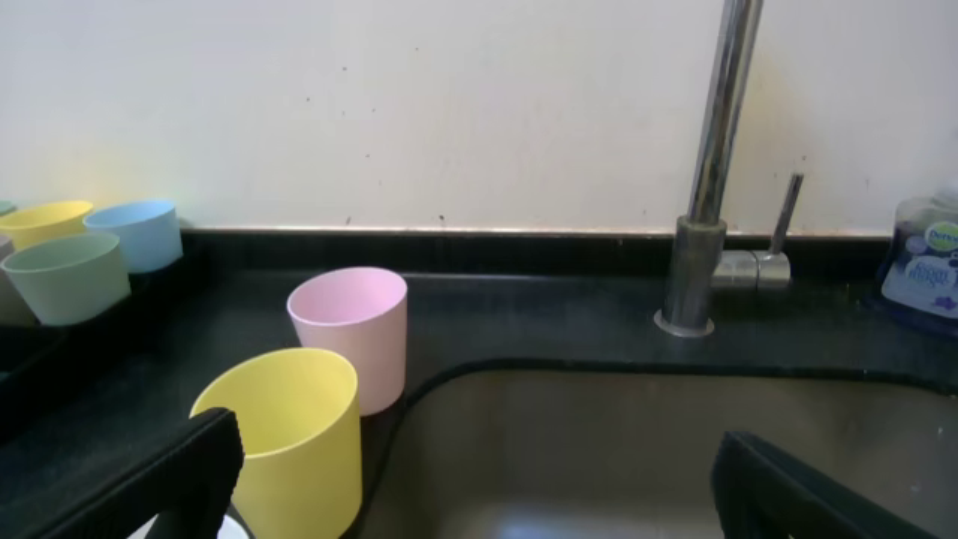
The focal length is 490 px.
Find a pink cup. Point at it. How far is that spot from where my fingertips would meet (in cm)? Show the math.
Where the fingertips would meet: at (478, 448), depth: about 9.7 cm
Pink cup: at (348, 330), depth: about 29.3 cm
Forward = object depth - fingertip depth = 29.3 - 9.7 = 19.6 cm
Right of the fingertips: about -7.7 cm
Down from the fingertips: about -0.1 cm
Straight-line distance = sqrt(forward^2 + right^2 + down^2) = sqrt(19.6^2 + (-7.7)^2 + (-0.1)^2) = 21.1 cm
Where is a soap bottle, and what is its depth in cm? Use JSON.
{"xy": [921, 255], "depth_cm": 40.5}
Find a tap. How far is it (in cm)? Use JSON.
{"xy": [717, 166], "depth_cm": 35.0}
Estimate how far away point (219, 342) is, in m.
0.42
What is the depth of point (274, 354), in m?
0.26
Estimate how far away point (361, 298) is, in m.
0.35
